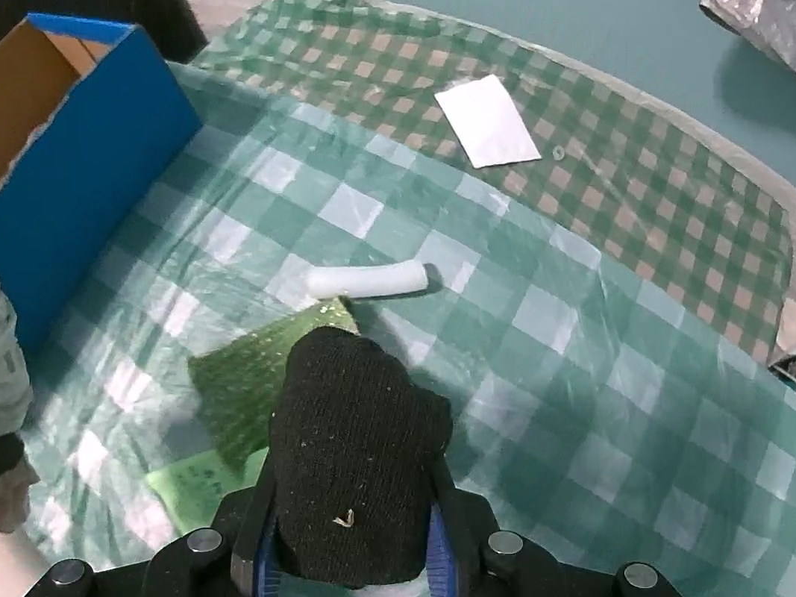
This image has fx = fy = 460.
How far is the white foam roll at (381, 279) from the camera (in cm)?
26.8
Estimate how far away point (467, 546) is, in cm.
7.7
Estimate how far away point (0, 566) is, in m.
0.257
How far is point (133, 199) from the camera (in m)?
0.315
